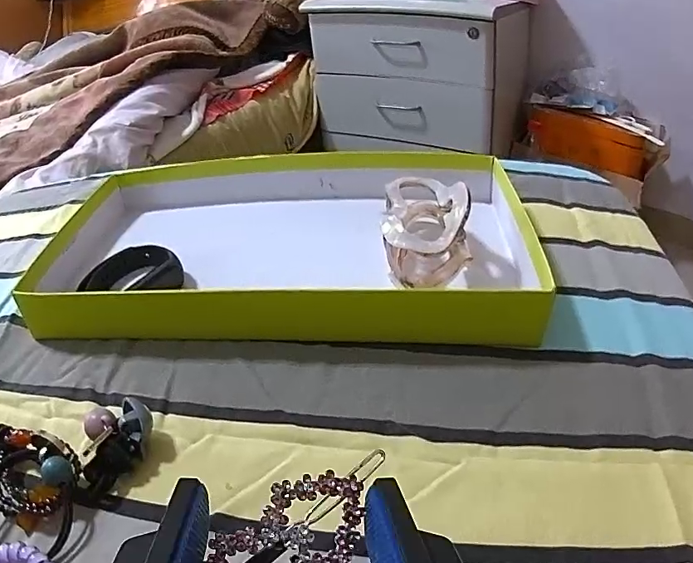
Distance (the rhinestone hair clip at <286, 547>, the striped counter at <494, 456>) = 86 mm
closer to viewer the striped counter at <494, 456> vs the rhinestone hair clip at <286, 547> = the rhinestone hair clip
lens-to-spot at pixel <479, 33> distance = 843 mm
the spot at pixel <75, 230> z-depth = 299 mm
deeper of the spot at pixel <184, 412> and the spot at pixel <236, 338> = the spot at pixel <236, 338>
front-most of the spot at pixel <21, 4>, the spot at pixel <625, 433> = the spot at pixel <625, 433>
